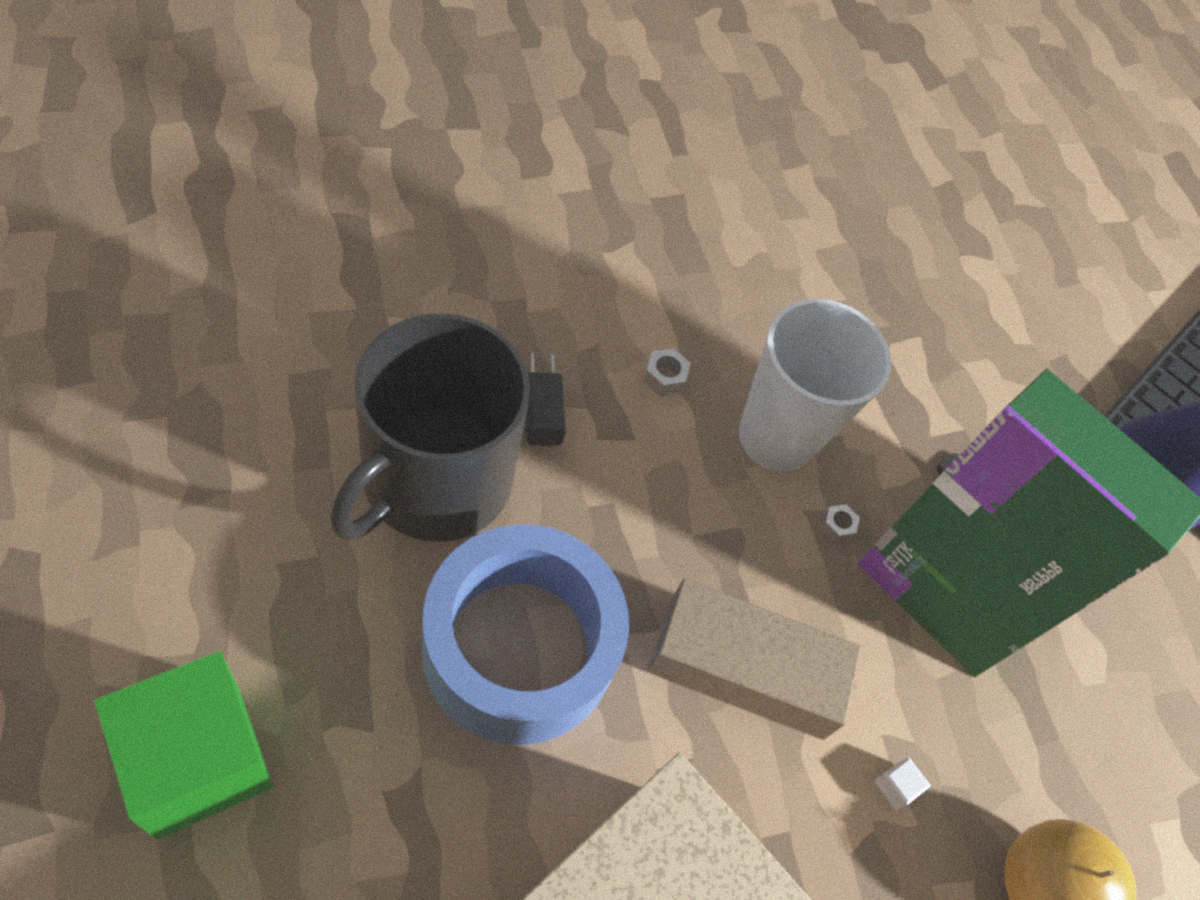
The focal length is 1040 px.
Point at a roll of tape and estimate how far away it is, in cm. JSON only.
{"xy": [542, 569], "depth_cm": 56.8}
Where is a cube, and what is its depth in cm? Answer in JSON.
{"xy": [183, 746], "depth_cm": 46.5}
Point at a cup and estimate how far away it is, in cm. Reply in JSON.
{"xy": [822, 366], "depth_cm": 63.6}
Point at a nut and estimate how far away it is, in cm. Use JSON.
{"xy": [670, 363], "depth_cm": 67.3}
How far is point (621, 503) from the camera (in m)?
0.624
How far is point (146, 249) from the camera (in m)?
0.659
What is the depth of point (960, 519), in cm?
53.7
